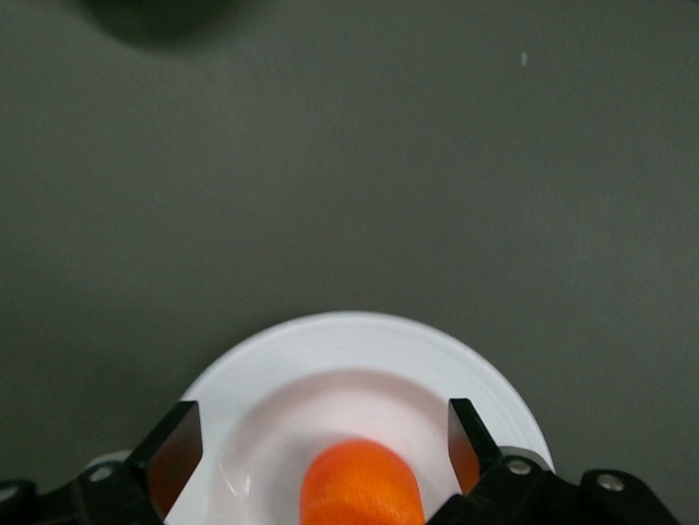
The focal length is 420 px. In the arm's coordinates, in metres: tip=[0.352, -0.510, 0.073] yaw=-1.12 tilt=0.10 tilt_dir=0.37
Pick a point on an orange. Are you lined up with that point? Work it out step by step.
Orange: at (357, 483)
Going straight down, the gripper lands at: (333, 380)
Offset right in the image ≈ 0.013 m
Offset up in the image ≈ -0.043 m
Image right, in the arm's axes = (cos(yaw), sin(yaw)) = (cos(-1.12), sin(-1.12)) = (0.436, -0.900)
Image up, in the arm's axes = (-sin(yaw), cos(yaw)) = (0.900, 0.436)
Move = offset right × image right + offset up × image up = 0.013 × (0.436, -0.900) + (-0.043) × (0.900, 0.436) = (-0.033, -0.030) m
New position = tip + move = (0.352, -0.510) + (-0.033, -0.030) = (0.319, -0.540) m
Distance to move = √((-0.033)² + (-0.030)²) = 0.045 m
Lined up (within 0.02 m)? 0.045 ≥ 0.02, so no
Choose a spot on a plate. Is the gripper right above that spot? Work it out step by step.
Plate: at (317, 382)
Going straight down, the gripper lands at: (333, 380)
Offset right in the image ≈ -0.008 m
Offset up in the image ≈ -0.001 m
Image right, in the arm's axes = (cos(yaw), sin(yaw)) = (cos(-1.12), sin(-1.12)) = (0.436, -0.900)
Image up, in the arm's axes = (-sin(yaw), cos(yaw)) = (0.900, 0.436)
Move = offset right × image right + offset up × image up = -0.008 × (0.436, -0.900) + (-0.001) × (0.900, 0.436) = (-0.004, 0.007) m
New position = tip + move = (0.352, -0.510) + (-0.004, 0.007) = (0.348, -0.503) m
Distance to move = √((-0.004)² + 0.007²) = 0.008 m
Lined up (within 0.02 m)? 0.008 < 0.02, so yes
